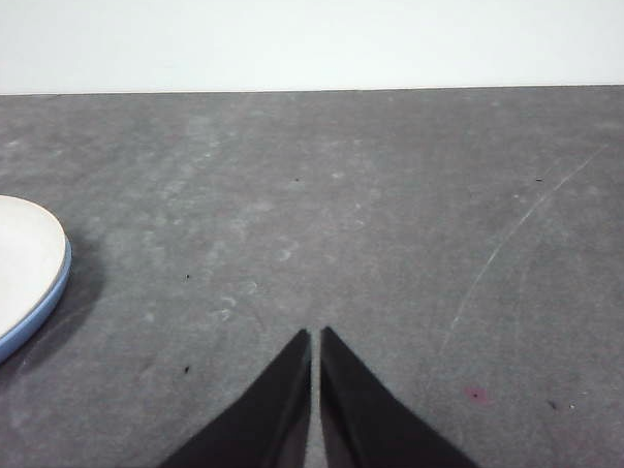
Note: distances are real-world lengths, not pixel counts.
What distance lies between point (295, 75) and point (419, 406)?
549 mm

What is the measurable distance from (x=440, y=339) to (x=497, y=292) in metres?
0.061

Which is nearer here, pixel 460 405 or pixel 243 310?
pixel 460 405

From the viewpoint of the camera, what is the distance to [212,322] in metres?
0.296

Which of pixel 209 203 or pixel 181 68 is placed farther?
pixel 181 68

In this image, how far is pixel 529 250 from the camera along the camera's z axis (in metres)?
0.346

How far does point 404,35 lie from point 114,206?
0.445 m

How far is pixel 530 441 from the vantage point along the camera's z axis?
0.222 m

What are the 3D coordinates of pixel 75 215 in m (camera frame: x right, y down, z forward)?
(-0.212, -0.017, 0.421)

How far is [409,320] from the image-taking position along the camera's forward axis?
29.2cm

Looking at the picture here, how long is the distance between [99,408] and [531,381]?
0.753 feet

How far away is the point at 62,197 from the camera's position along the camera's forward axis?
0.452 m

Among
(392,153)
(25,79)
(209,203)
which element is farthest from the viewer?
(25,79)

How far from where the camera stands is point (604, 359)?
0.260 metres

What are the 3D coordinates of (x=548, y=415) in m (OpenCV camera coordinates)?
(0.117, 0.091, 0.233)

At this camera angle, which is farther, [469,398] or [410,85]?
[410,85]

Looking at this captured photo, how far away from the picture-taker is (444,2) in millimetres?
612

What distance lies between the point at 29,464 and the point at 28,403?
0.130 ft

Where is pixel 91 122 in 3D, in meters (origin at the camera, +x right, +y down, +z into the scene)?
(-0.294, -0.149, 0.625)

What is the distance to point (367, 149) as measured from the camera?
0.511 meters

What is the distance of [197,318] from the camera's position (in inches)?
11.80

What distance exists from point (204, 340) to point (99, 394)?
6.2cm

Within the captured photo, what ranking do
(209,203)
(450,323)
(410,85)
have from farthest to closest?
(410,85) > (209,203) > (450,323)
